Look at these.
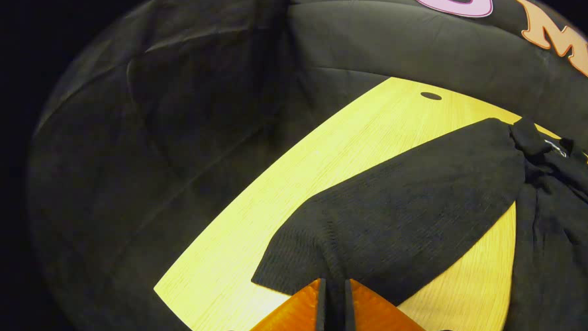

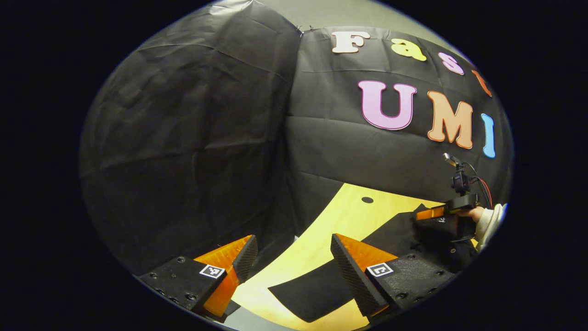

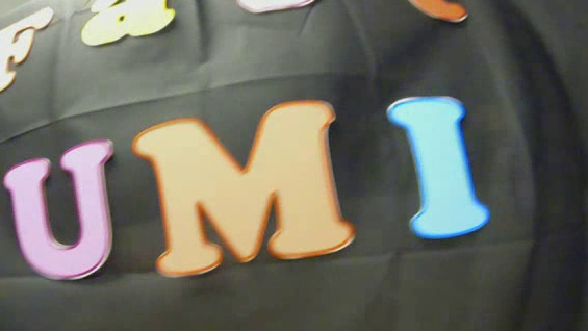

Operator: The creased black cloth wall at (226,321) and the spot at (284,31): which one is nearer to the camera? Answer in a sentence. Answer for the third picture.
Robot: The creased black cloth wall at (226,321) is in front.
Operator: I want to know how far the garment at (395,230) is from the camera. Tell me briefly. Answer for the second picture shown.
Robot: 31.9 centimeters, roughly.
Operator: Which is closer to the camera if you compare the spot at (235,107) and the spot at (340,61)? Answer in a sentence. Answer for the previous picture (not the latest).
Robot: The spot at (235,107) is in front.
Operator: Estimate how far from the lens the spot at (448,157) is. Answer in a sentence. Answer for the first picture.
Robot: It's about 21.5 centimeters away.
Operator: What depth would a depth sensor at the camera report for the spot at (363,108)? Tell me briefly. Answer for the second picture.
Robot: Roughly 64.8 centimeters from the viewpoint.
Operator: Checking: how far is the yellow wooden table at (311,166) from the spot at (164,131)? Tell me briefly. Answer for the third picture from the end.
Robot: approx 35.0 centimeters
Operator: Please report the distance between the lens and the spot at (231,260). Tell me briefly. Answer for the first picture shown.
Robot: 15.7 centimeters from the camera.
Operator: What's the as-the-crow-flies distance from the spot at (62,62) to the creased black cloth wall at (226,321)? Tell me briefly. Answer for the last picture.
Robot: Somewhere around 78.6 centimeters.
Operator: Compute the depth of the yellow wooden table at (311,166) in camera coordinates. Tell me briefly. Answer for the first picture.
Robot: About 24.2 centimeters.
